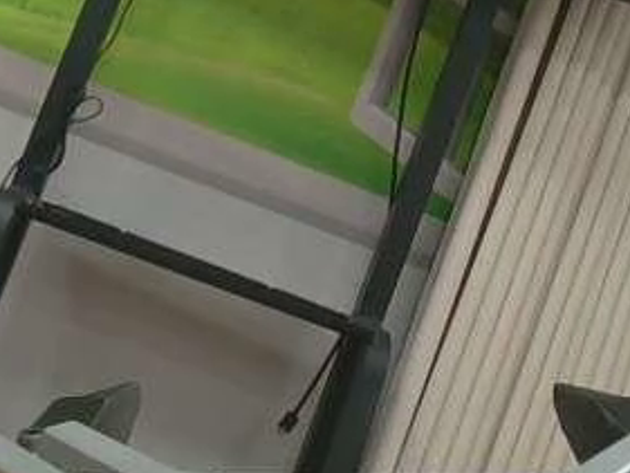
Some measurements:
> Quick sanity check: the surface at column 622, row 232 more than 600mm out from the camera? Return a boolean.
true
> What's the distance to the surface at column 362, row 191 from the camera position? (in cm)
The camera is 137.6cm from the surface at column 362, row 191.
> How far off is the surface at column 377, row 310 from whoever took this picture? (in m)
Looks like 1.244m.
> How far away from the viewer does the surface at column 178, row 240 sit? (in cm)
I'd say 132.4cm.
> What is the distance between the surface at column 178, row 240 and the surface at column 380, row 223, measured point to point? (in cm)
About 31.6cm apart.
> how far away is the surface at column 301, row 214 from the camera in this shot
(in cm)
That's 136.0cm.
